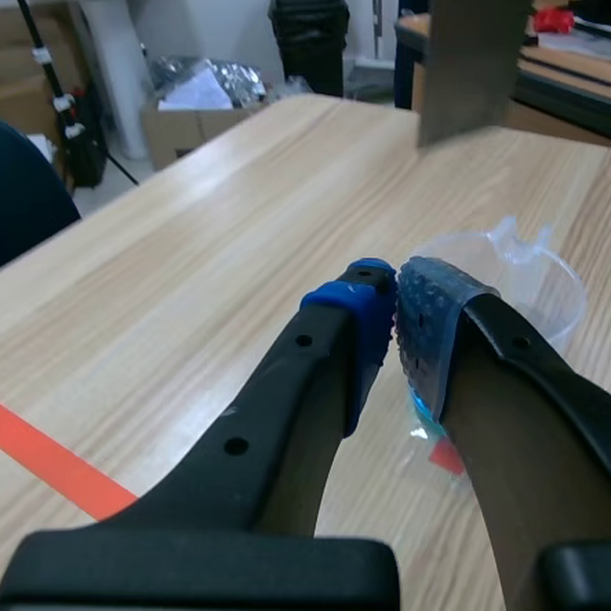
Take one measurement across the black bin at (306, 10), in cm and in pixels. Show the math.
Real size ≈ 29.0 cm
Opposite edges: (273, 29), (346, 29)
Apparent size = 346 - 273 = 73 px
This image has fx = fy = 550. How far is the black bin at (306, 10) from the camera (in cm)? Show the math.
Distance from the camera = focal length · real size / apparent size = 550 · 29.0 / 73 = 218.5 cm
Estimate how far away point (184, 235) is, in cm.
47.4
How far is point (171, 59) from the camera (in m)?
2.187
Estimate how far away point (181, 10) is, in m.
2.231
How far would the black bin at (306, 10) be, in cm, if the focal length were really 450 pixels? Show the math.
Distance from the camera = focal length · real size / apparent size = 450 · 29.0 / 73 = 178.8 cm
